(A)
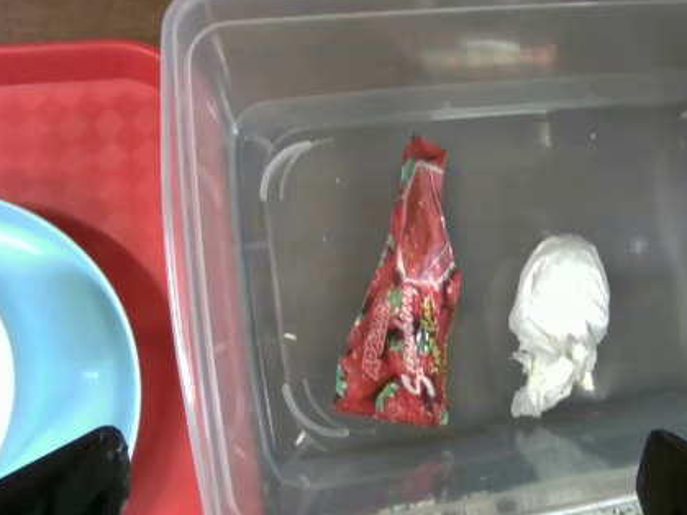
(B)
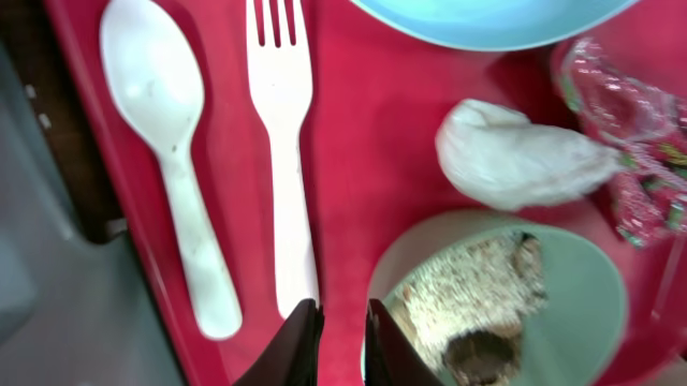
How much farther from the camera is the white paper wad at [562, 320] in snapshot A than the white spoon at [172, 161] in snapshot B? 10.0 cm
